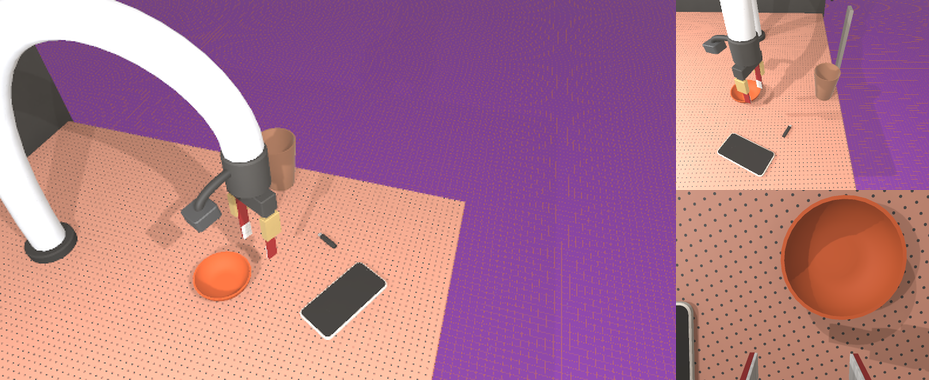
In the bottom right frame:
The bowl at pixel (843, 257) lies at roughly 22 centimeters from the camera.
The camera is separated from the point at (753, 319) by 23 centimeters.
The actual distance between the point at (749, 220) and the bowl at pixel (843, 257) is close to 10 centimeters.
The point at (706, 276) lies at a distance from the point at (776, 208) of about 10 centimeters.
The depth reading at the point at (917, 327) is 23 centimeters.
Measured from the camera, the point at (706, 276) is 22 centimeters away.
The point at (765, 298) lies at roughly 23 centimeters from the camera.
